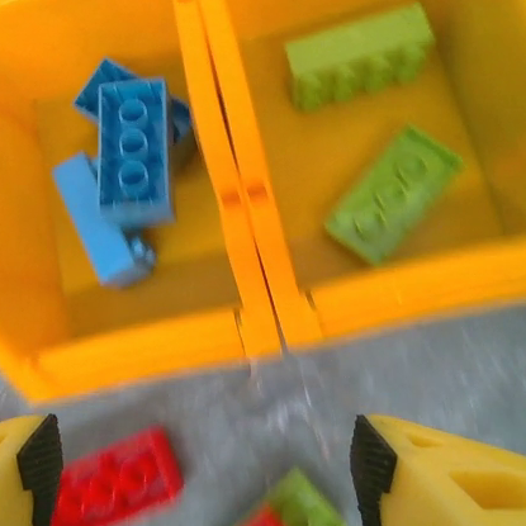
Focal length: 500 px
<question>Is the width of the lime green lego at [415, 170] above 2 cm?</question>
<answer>Yes</answer>
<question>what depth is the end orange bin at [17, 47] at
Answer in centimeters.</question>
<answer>From the lens, the end orange bin at [17, 47] is about 23.5 cm away.</answer>
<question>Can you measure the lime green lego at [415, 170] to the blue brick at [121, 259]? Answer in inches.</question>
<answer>The estimated distance from the blue brick at [121, 259] to the lime green lego at [415, 170] is 5.7 in.</answer>
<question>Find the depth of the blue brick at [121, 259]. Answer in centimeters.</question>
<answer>From the lens, the blue brick at [121, 259] is about 23.0 cm away.</answer>
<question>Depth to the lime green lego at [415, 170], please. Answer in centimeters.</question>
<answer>The distance from the camera to the lime green lego at [415, 170] is 23.1 cm.</answer>
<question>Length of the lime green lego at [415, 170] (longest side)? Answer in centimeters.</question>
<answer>The estimate for the length of the lime green lego at [415, 170] is 6.3 cm.</answer>
